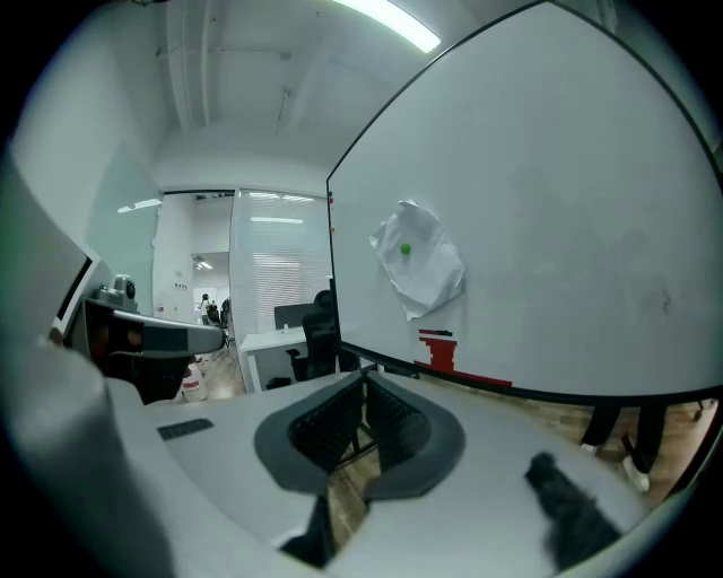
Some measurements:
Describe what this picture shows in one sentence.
A wide-angle view of an office shows a large whiteboard with a crumpled sheet held on it, a dark gripper in front, and a desk and chair near a glass partition in the background.
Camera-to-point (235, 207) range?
approximately 1.559 meters
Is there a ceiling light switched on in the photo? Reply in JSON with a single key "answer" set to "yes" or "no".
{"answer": "yes"}
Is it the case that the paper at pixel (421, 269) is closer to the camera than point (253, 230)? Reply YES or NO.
YES
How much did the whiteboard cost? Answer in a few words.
Can't tell from the photo.
